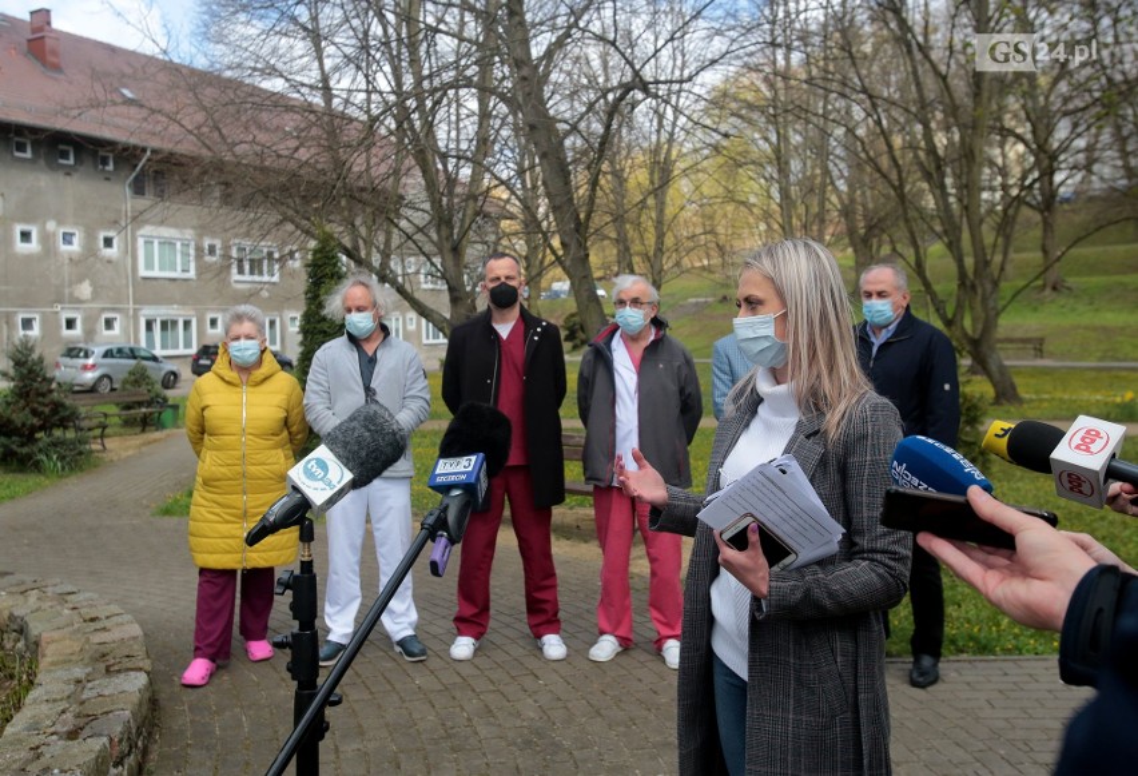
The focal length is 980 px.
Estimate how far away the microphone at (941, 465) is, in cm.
183.2
